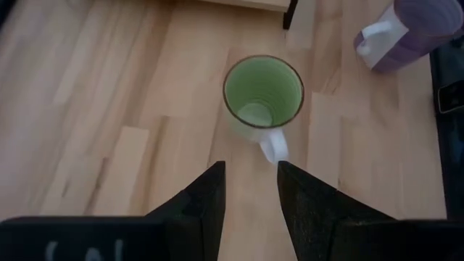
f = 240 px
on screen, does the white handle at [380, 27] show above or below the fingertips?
above
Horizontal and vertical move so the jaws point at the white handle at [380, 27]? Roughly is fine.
18 cm to the right and 8 cm up
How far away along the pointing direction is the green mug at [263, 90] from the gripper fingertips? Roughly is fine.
21 cm
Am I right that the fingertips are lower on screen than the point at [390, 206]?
no
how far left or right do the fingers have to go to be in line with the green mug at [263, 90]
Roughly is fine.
3 cm to the right
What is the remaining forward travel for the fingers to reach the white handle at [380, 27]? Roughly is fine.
24 cm
